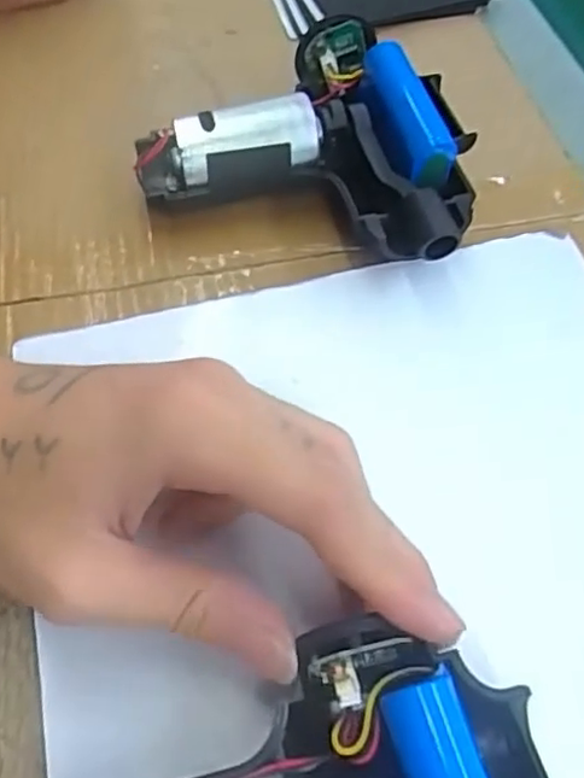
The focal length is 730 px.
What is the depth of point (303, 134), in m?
0.29
